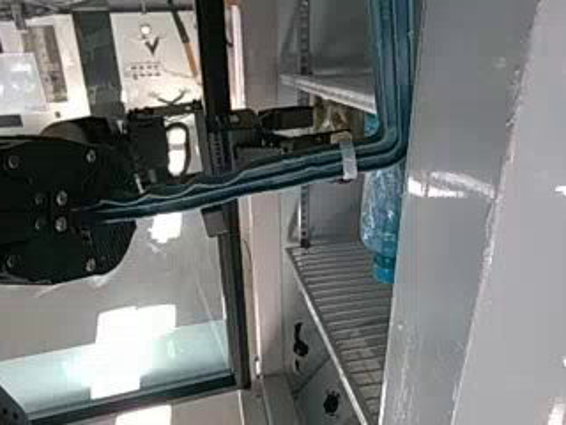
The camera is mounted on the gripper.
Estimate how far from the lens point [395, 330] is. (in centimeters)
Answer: 16 centimeters, roughly.
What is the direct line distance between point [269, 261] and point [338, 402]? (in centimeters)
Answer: Estimated: 30 centimeters.
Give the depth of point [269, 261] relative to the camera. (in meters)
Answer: 0.68 meters or so.
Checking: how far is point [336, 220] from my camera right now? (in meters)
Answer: I'd estimate 0.69 meters.
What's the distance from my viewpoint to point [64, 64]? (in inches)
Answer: It's about 22 inches away.
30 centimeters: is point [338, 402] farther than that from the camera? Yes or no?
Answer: yes
